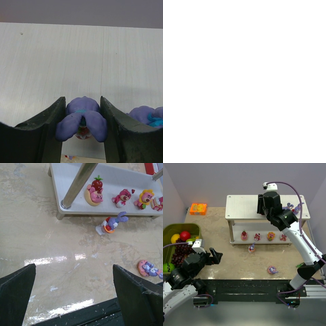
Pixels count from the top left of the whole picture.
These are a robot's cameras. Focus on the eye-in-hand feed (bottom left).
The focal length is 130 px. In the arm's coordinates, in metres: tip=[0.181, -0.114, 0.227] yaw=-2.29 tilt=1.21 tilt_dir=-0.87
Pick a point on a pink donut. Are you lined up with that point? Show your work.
Pink donut: pixel (150, 268)
Spot straight below the gripper: (43, 281)
Gap right in the image ≈ 0.361 m
Gap up in the image ≈ 0.051 m
Image right, in the arm's axes = (cos(yaw), sin(yaw)) = (cos(-2.29), sin(-2.29)) = (-0.659, -0.752)
Image up, in the arm's axes = (-sin(yaw), cos(yaw)) = (0.752, -0.659)
Move = gap right × image right + gap up × image up = 0.361 × (-0.659, -0.752) + 0.051 × (0.752, -0.659) = (-0.200, -0.305) m
Target = tip + move = (0.181, -0.114) + (-0.200, -0.305) = (-0.019, -0.419) m
Distance to move = √((-0.200)² + (-0.305)²) = 0.365 m
Lined up (within 0.02 m)? 0.365 ≥ 0.02, so no
